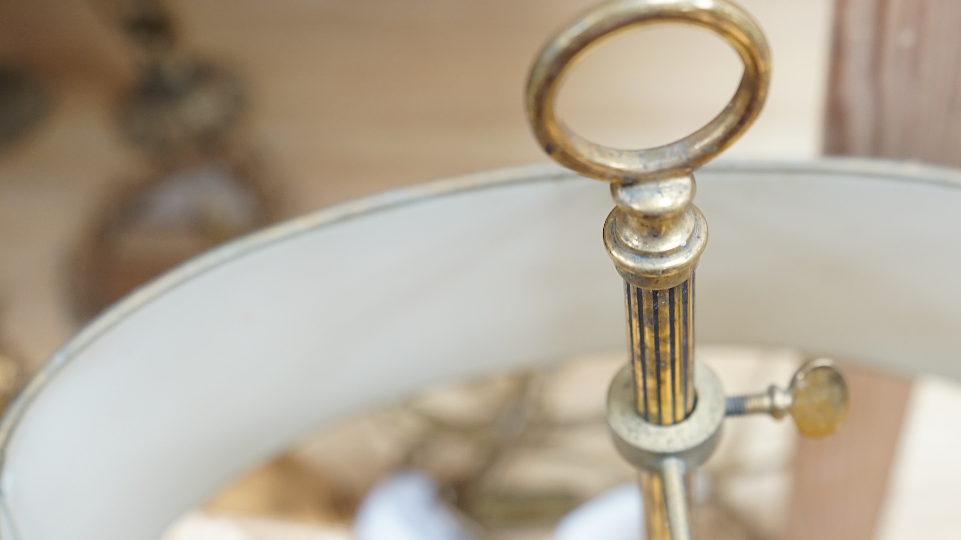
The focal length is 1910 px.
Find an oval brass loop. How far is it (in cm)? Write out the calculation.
Pixel: (624, 20)
Opposite edges: (530, 126), (766, 45)
Span in pixels = √((766 − 530)² + (126 − 45)²) = 250 px
Real span ≈ 5.6 cm
Depth = focal length × real span ÷ span in pixels = 1910 × 5.6 ÷ 250 = 42.8 cm
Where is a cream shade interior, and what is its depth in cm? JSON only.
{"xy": [559, 296], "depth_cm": 58.5}
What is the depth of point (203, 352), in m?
0.536
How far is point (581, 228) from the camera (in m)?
0.558
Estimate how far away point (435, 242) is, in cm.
54.5
